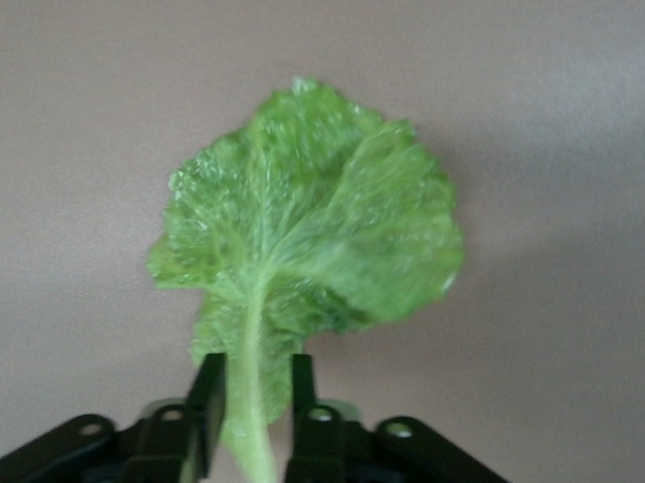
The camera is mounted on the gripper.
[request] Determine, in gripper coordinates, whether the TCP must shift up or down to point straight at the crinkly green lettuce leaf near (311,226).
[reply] It's up.
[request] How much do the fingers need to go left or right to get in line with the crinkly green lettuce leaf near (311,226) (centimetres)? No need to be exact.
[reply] 2 centimetres right.
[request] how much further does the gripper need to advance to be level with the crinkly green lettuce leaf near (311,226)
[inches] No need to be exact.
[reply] Around 1 inch.
